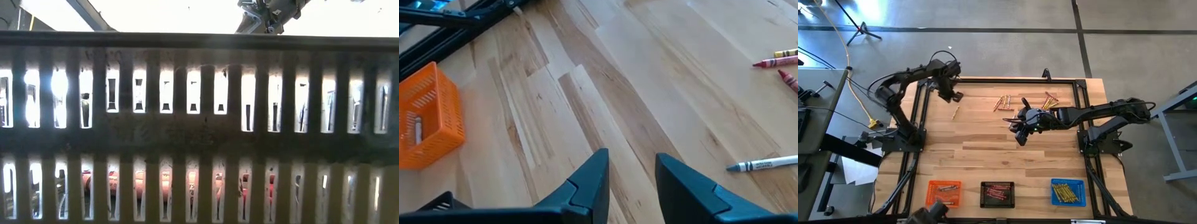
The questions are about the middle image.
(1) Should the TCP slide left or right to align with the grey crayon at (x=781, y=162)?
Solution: Right, I think.
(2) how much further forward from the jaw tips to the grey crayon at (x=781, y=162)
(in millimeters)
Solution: The grey crayon at (x=781, y=162): 121 millimeters.
